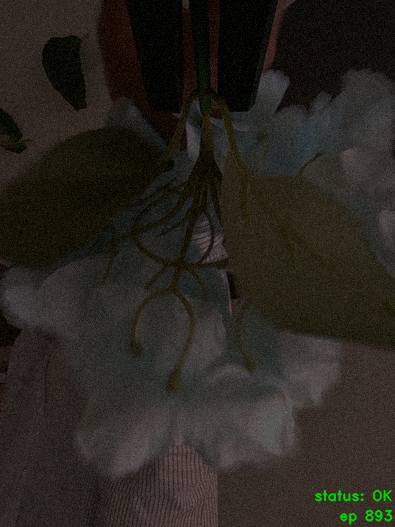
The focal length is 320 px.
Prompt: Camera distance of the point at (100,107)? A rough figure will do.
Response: 49 cm

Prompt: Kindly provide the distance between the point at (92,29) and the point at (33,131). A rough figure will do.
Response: 21 cm

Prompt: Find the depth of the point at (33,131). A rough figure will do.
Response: 54 cm

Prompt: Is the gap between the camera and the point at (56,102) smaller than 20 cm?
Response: no

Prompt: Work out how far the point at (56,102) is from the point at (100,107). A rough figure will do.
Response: 7 cm

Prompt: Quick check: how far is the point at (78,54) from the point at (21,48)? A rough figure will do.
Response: 10 cm

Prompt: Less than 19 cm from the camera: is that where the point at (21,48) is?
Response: no

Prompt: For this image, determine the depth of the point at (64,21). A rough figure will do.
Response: 40 cm

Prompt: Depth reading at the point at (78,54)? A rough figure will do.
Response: 41 cm

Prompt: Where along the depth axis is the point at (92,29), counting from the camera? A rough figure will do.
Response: 41 cm

